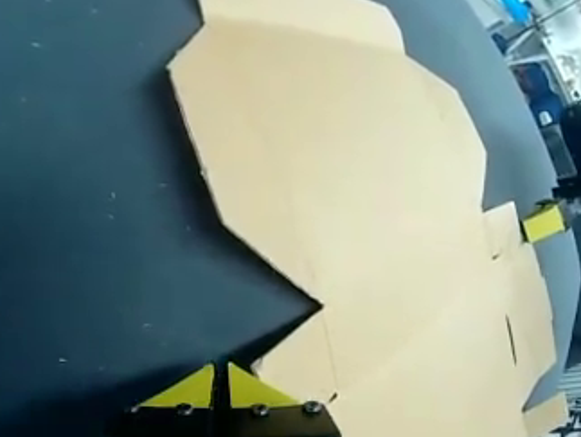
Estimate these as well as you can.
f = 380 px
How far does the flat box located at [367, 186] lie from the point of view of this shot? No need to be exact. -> That's 19 centimetres.
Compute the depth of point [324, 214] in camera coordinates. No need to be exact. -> About 16 centimetres.
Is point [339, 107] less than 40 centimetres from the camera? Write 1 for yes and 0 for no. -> 1
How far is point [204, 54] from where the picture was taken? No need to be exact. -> Roughly 15 centimetres.
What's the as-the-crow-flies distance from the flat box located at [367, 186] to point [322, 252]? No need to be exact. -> Somewhere around 5 centimetres.
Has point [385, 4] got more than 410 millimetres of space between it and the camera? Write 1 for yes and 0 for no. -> 0
